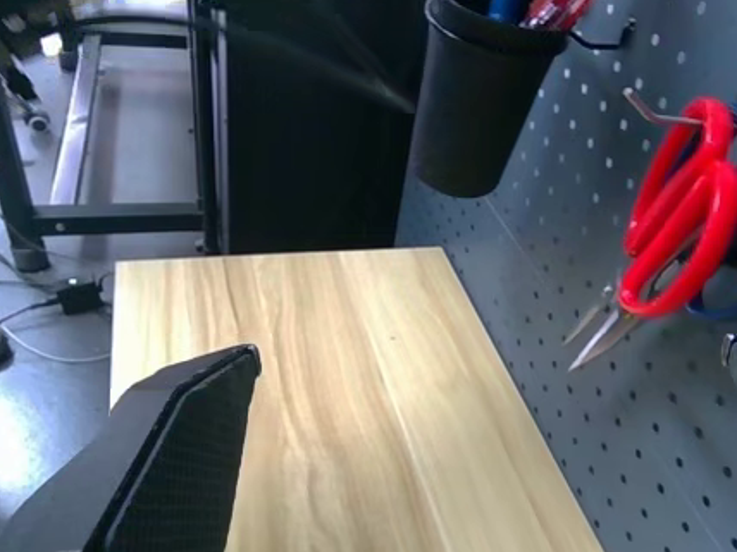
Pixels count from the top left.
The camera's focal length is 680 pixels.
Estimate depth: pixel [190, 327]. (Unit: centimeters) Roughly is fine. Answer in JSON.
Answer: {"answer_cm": 54}
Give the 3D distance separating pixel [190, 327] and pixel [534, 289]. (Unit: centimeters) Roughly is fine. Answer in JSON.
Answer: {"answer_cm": 27}
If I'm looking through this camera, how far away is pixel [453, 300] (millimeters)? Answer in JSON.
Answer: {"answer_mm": 604}
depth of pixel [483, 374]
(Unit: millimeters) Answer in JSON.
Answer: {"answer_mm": 529}
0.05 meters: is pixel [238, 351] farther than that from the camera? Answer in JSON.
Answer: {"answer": true}
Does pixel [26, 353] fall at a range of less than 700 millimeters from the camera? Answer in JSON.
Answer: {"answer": false}
